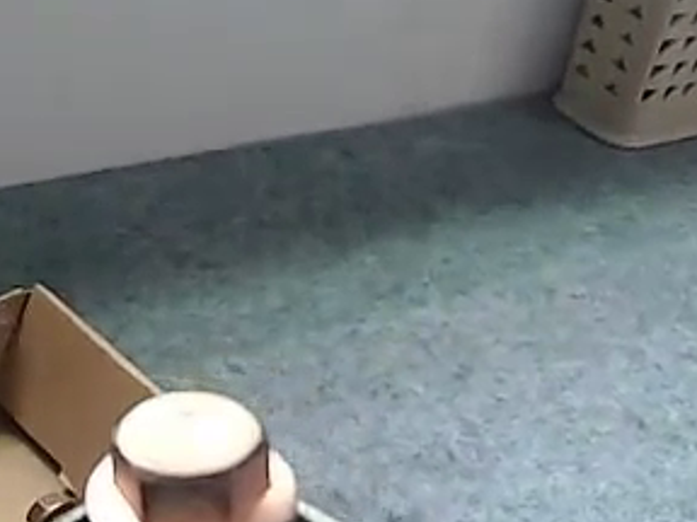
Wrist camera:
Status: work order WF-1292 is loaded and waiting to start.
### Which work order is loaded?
WF-1292

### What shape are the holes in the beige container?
Roughly triangular

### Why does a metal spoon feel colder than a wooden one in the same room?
Metal conducts heat away from your hand faster than wood does.

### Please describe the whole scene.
A speckled blue-grey surface meets a plain pale wall at the back. A beige container with cut-out holes stands at the upper right, and part of an open cardboard box shows at the lower left. A pale, rounded part is close to the camera at the bottom edge.

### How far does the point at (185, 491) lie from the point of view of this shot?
11 centimetres.

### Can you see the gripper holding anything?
No, nothing is visibly held

